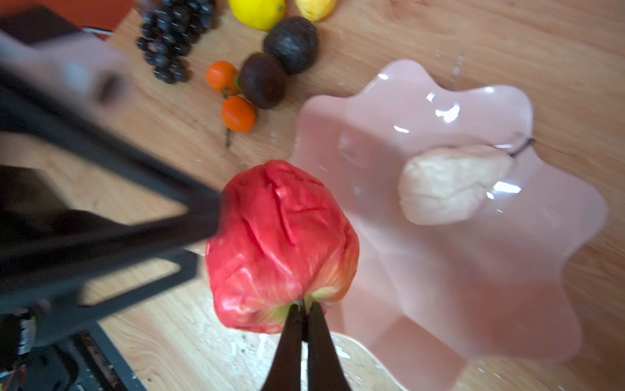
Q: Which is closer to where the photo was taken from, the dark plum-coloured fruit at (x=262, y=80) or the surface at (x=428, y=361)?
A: The surface at (x=428, y=361)
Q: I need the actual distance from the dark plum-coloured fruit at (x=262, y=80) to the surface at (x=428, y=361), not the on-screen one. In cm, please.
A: 29.0 cm
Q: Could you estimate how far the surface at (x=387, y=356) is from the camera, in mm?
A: 165 mm
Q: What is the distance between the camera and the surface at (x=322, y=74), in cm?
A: 30.5 cm
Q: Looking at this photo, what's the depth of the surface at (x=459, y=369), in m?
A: 0.157 m
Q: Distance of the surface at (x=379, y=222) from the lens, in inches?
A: 9.4 in
